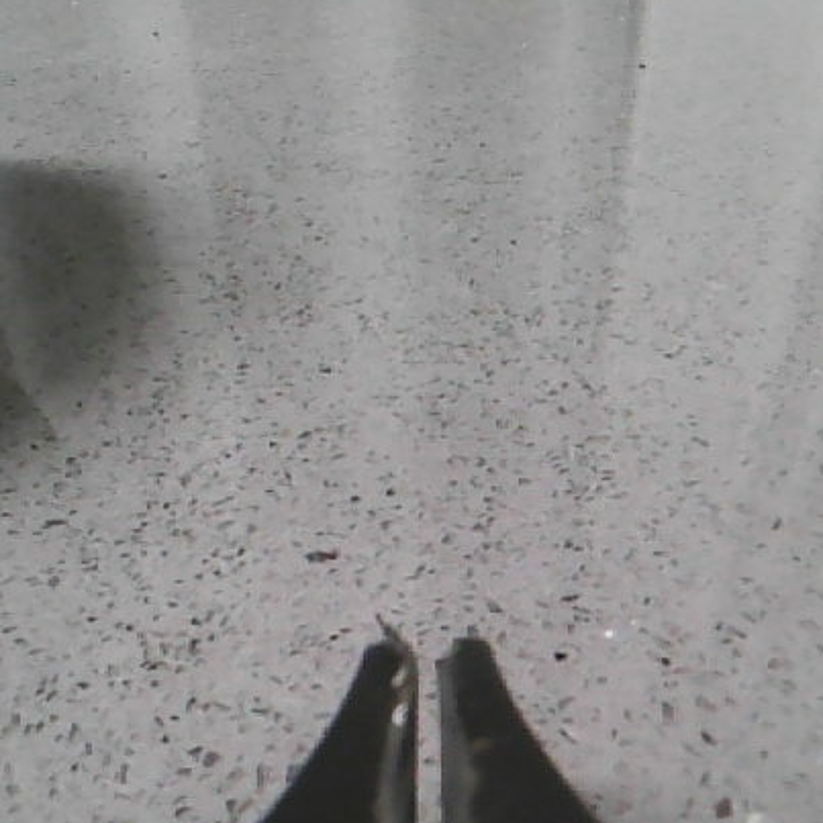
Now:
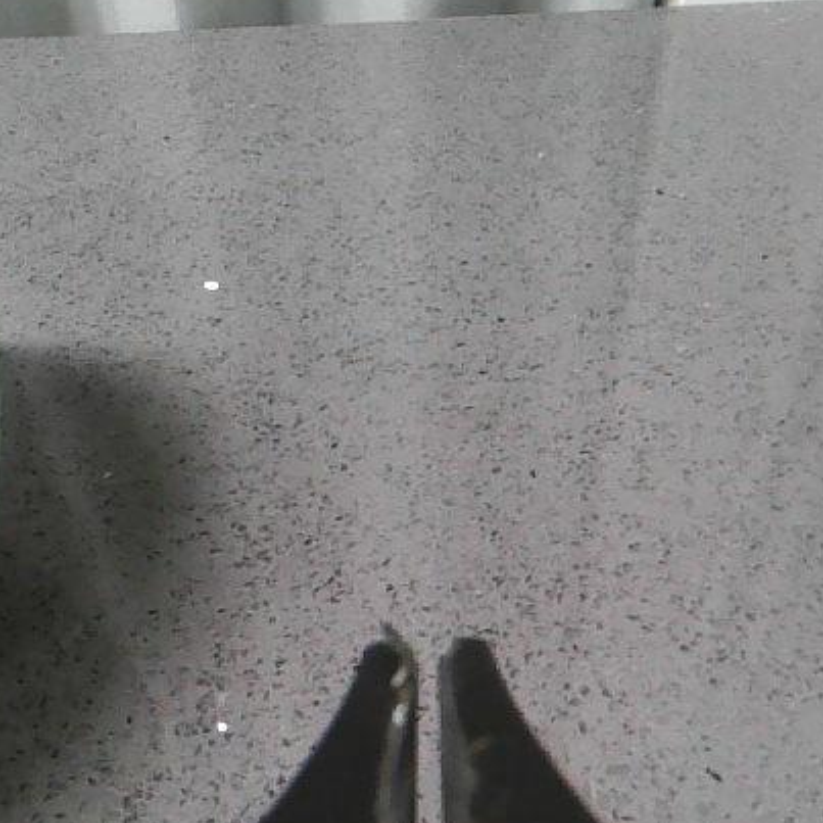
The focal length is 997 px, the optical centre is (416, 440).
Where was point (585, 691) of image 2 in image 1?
[560, 383]
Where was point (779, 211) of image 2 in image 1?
[760, 76]
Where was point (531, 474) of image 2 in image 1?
[509, 242]
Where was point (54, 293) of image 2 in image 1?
[32, 126]
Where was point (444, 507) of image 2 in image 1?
[418, 263]
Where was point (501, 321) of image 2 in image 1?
[481, 145]
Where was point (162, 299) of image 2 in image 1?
[139, 132]
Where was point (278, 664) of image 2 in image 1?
[238, 366]
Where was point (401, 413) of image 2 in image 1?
[377, 203]
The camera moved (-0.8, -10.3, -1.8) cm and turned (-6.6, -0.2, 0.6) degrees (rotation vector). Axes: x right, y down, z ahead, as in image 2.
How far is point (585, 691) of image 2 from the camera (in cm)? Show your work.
Same point in image 1: (560, 383)
Lens distortion: small
Corrected for the turn = (560, 383) rotated by (6.6, 0.2, -0.6) degrees = (564, 265)
Shift in y = 265 − 691 = -426 px
Pixels from centre = 265 − 440 = -175 px
Depth = (focal length × move down − pixels from centre × move ahead) ÷ shift = (997 × (-10.3) − (-175) × (-1.8)) ÷ (-426) = (-10269.1 − 315) ÷ (-426) = -10584.1 ÷ (-426) = 24.8 cm
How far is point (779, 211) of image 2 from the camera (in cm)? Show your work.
Same point in image 1: (760, 76)
Lens distortion: small
Corrected for the turn = (760, 76) rotated by (6.6, 0.2, -0.6) degrees = (777, -65)
Shift in y = -65 − 211 = -276 px
Pixels from centre = -65 − 440 = -505 px
Depth = (focal length × move down − pixels from centre × move ahead) ÷ shift = (997 × (-10.3) − (-505) × (-1.8)) ÷ (-276) = (-10269.1 − 909) ÷ (-276) = -11178.1 ÷ (-276) = 40.5 cm
